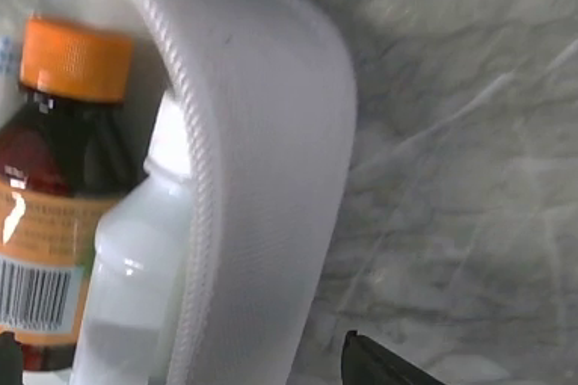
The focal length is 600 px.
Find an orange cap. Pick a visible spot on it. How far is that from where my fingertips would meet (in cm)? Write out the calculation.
Where the fingertips would meet: at (181, 347), depth ≈ 14.9 cm
Orange cap: at (73, 61), depth ≈ 15.0 cm
Forward = object depth − fingertip depth = 15.0 − 14.9 = 0.1 cm
Right of the fingertips ≈ -2.8 cm
Down from the fingertips ≈ -7.2 cm
Distance = √(forward² + right² + down²) = √(0.1² + (-2.8)² + (-7.2)²) = 7.7 cm
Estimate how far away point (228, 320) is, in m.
0.11
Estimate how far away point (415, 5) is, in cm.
14.5
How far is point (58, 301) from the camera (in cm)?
17.2
